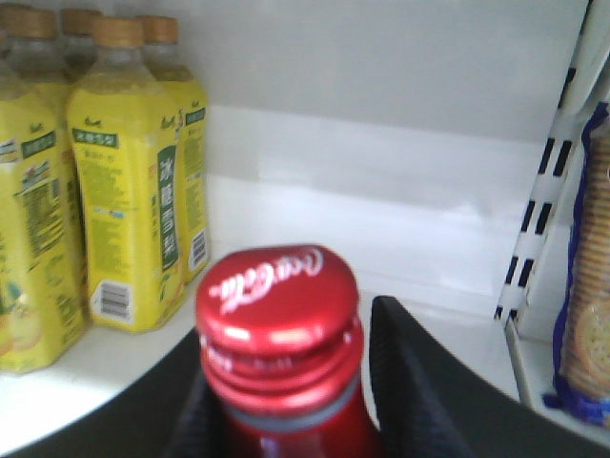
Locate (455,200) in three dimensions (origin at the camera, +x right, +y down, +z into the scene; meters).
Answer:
(0.120, -0.012, 0.378)

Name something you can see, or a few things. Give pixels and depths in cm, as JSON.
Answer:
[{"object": "coke", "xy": [276, 296], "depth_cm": 7.8}]

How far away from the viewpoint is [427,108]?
0.356 metres

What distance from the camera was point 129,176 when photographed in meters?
0.302

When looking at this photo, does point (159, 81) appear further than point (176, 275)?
No

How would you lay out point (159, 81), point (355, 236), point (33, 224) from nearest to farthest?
point (33, 224), point (159, 81), point (355, 236)

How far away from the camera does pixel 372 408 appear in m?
0.311

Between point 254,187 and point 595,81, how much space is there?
0.862ft

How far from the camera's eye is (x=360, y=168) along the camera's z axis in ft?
1.270

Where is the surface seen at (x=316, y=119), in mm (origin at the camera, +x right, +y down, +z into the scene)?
(9, -78, 381)

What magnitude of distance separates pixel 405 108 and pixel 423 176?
0.057 metres

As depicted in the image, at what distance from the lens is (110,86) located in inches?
11.49

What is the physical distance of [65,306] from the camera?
316 mm

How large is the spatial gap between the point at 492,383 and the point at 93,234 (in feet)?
0.968

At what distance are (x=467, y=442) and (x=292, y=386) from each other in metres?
0.027

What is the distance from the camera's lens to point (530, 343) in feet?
1.235

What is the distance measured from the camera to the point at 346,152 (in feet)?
1.262

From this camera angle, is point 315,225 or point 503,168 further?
point 315,225
